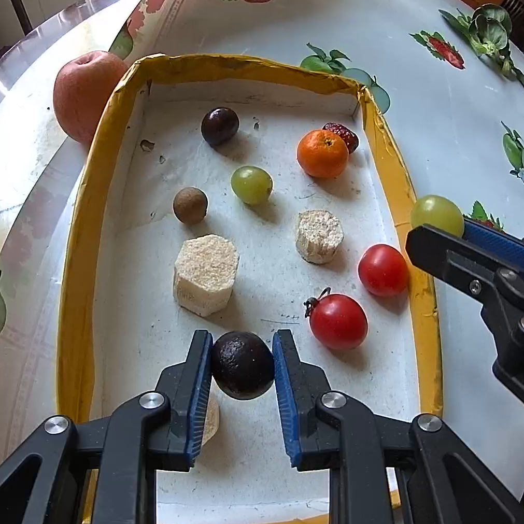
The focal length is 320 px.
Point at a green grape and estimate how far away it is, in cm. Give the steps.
Pixel: (250, 182)
Edges: (237, 169), (266, 198)
Span in the image = sqrt((266 - 237)^2 + (198 - 169)^2) = 41 px
Physical span: about 2.6 cm
Distance from the camera = focal length * physical span / span in the image = 320 * 2.6 / 41 = 20.3 cm
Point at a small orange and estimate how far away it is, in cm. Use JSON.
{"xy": [322, 152], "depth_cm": 19.8}
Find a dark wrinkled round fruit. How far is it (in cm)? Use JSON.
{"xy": [241, 357], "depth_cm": 11.0}
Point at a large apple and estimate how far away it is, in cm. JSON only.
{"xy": [85, 82], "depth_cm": 17.9}
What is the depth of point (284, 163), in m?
0.225
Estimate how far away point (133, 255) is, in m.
0.188
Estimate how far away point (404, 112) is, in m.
0.258
